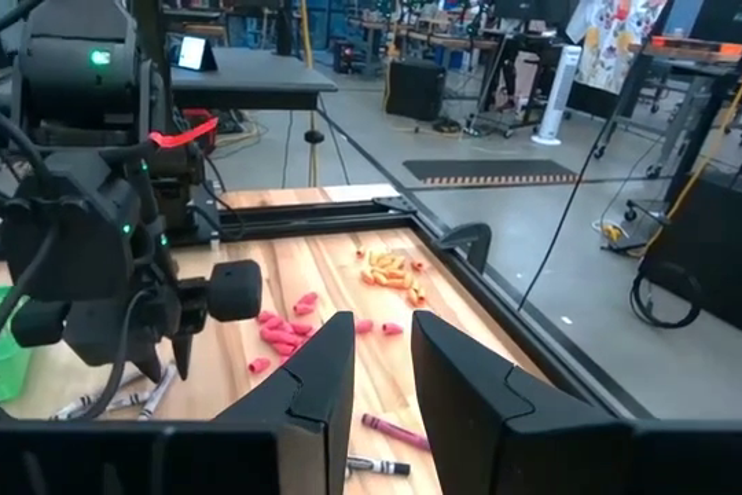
Q: Camera view: the silvery-grey crayon at 157,396 left or right of the gripper?
A: Should be left.
Q: Would the silvery-grey crayon at 157,396 remain out ahead of the end effector after it moves 10 centimeters forward?
A: yes
Q: Are the gripper fingertips closer than 70 centimeters to the pinkish-red crayon at 377,424?
A: yes
